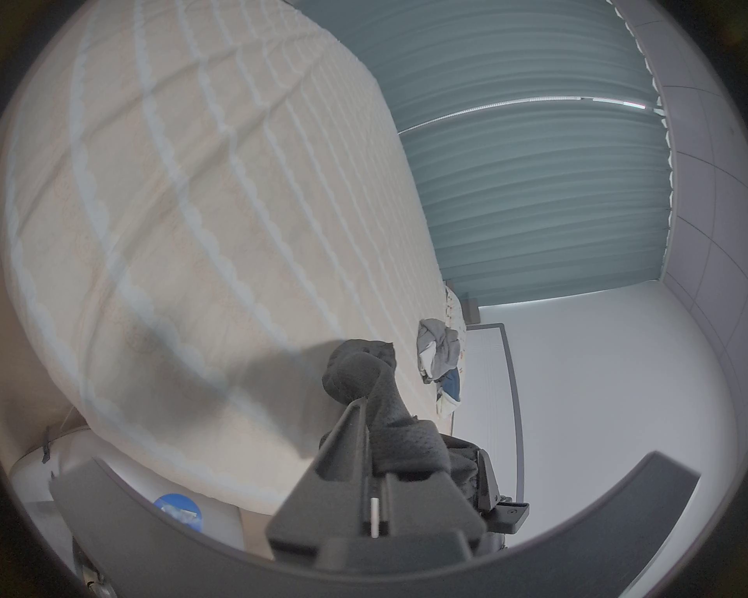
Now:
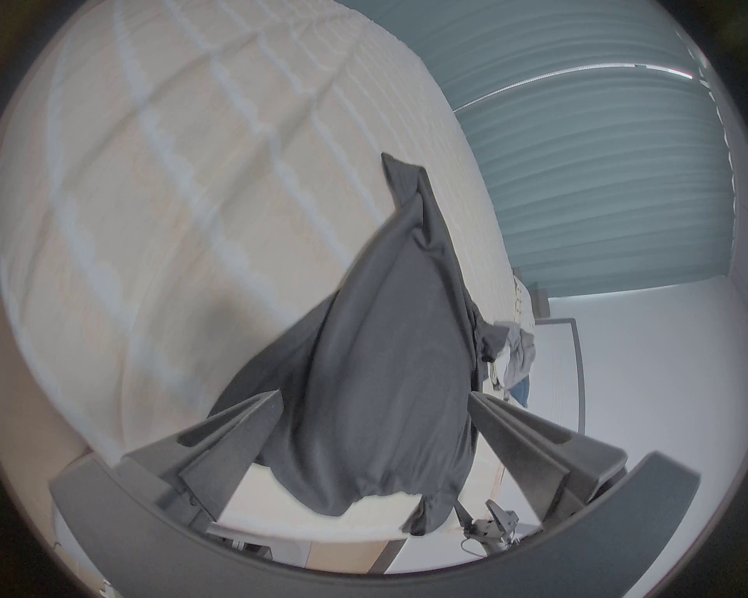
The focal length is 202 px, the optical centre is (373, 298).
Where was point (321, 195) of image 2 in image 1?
[261, 184]
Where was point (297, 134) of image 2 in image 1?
[250, 137]
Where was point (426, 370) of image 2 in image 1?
[345, 341]
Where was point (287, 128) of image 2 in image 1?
[243, 132]
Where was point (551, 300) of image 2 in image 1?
[481, 308]
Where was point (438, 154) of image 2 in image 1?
[372, 168]
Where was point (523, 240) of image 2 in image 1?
[454, 254]
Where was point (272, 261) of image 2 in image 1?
[219, 223]
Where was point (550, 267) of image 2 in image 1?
[479, 279]
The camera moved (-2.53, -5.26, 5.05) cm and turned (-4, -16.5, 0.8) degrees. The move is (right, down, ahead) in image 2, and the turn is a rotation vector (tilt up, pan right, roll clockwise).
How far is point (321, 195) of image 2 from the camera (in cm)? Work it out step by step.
Same point in image 1: (261, 184)
Lens distortion: too large to triangulate
Depth: about 16.2 cm
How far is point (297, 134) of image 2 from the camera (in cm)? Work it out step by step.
Same point in image 1: (250, 137)
Lens distortion: too large to triangulate
Depth: about 14.4 cm
